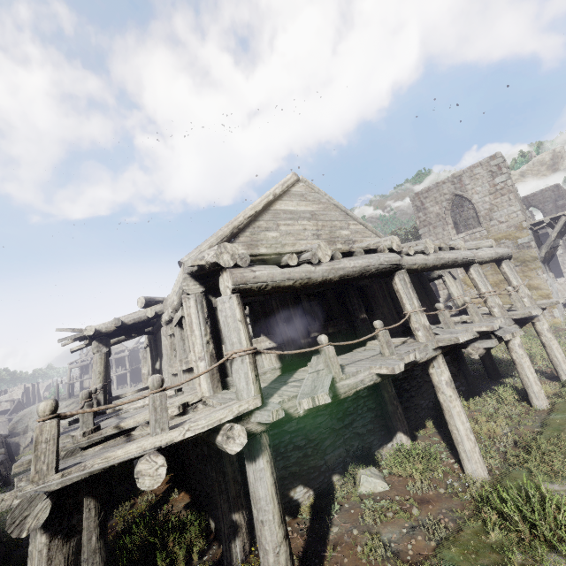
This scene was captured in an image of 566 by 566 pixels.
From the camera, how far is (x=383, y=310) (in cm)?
972

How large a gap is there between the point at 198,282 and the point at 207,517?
5.35m

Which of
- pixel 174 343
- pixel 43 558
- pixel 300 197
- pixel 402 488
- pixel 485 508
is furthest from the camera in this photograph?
pixel 300 197

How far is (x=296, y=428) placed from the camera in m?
6.58

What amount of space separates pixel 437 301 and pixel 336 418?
6.64m

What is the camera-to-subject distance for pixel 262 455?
3918 millimetres

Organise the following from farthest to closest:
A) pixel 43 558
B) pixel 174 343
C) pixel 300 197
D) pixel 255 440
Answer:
pixel 300 197
pixel 174 343
pixel 255 440
pixel 43 558

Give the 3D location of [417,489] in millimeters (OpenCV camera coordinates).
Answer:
(2781, 4258, 5836)

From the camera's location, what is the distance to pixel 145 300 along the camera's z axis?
34.1 feet

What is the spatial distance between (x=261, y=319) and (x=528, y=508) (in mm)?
5682

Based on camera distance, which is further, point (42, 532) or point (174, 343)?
point (174, 343)

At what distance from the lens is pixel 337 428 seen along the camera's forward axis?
7.10 meters

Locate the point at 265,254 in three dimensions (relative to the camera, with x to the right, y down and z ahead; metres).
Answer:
(-0.34, -0.57, 5.61)

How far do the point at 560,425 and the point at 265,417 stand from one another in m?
7.80

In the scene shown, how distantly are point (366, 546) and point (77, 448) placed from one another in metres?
5.09

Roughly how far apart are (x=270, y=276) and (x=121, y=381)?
1836 inches

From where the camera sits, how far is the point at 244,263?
506 centimetres

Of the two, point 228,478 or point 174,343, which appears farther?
point 174,343

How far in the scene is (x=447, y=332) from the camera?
6910 mm

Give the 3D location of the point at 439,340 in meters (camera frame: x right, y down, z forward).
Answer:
(3.48, 1.28, 6.28)

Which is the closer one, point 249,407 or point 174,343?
point 249,407

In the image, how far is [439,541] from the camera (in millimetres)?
4637

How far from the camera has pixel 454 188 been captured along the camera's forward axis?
66.4ft
